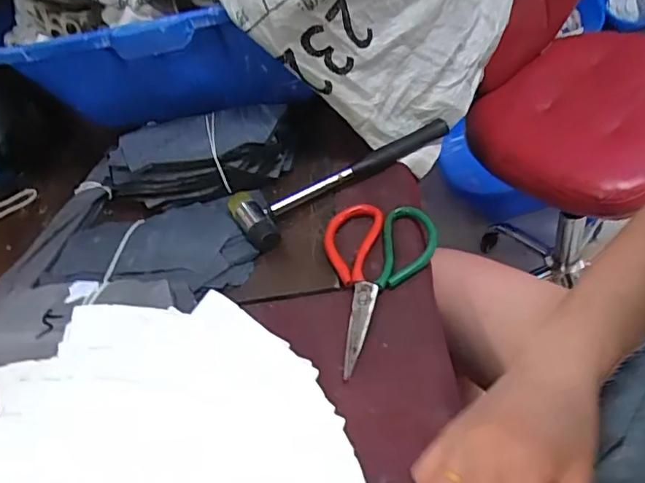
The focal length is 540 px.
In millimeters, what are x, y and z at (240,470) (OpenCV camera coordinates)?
(-62, 174, 407)

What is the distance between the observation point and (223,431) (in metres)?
0.424

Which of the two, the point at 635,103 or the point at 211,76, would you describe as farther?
the point at 635,103

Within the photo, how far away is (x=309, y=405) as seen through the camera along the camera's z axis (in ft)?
1.415

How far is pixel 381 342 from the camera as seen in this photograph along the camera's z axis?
0.465 metres

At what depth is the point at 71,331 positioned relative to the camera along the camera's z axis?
42.8 centimetres

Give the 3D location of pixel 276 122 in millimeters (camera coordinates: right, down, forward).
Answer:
(-51, -131, 596)

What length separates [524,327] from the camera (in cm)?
54.3

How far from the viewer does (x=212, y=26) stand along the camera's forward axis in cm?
54.2

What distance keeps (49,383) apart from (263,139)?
31.6 centimetres

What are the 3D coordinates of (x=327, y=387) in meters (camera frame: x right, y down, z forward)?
(0.004, 0.121, 0.439)

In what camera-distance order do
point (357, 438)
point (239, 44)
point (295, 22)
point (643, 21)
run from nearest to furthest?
point (357, 438)
point (295, 22)
point (239, 44)
point (643, 21)

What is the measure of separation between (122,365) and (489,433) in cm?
28.7

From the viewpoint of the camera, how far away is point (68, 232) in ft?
1.996

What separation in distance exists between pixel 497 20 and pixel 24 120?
0.599 meters

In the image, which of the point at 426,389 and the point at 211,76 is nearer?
the point at 426,389

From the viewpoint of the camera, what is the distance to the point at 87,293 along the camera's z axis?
483 mm

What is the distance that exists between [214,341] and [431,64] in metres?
0.393

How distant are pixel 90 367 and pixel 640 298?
0.392 m

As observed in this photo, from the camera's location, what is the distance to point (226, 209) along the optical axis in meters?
0.587

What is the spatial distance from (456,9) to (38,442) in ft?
1.975

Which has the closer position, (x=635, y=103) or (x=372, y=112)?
(x=372, y=112)

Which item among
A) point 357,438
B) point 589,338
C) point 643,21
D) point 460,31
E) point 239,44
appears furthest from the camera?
point 643,21
